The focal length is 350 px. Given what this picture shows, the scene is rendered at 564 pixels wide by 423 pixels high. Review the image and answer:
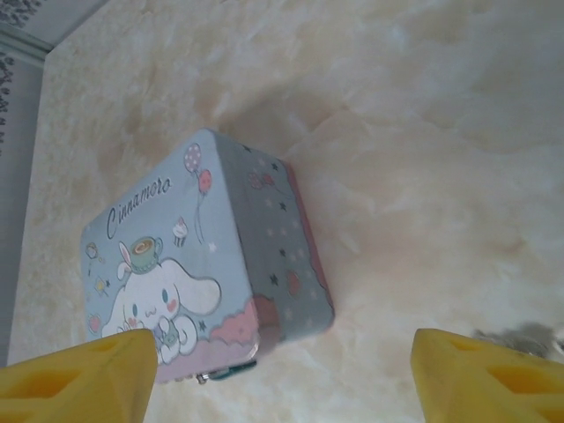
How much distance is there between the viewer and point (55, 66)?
0.600m

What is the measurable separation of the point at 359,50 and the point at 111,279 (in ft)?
0.761

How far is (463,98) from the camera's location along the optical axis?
0.186 metres

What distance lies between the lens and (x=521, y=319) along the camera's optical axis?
159 millimetres

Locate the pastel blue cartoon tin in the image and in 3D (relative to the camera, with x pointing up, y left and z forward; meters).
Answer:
(203,264), at (-0.027, 0.042, 0.186)

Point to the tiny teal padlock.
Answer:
(231, 371)

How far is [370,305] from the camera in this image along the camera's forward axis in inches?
8.06

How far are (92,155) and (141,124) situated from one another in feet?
0.408

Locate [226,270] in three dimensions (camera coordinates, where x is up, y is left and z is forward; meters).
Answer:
(-0.028, 0.028, 0.175)

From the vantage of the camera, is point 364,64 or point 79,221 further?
point 79,221

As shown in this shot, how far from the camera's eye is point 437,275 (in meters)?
0.184

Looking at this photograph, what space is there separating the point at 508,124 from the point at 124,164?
15.00 inches

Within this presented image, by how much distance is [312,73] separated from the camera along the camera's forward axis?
9.87 inches

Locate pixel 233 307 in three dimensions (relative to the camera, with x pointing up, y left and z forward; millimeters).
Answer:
(-45, 24, 169)

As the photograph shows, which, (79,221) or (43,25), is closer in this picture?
(79,221)

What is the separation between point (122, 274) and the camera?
23.6 cm

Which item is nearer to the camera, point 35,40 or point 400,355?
point 400,355

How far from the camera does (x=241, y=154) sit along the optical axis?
0.206 m

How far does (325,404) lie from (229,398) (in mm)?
87
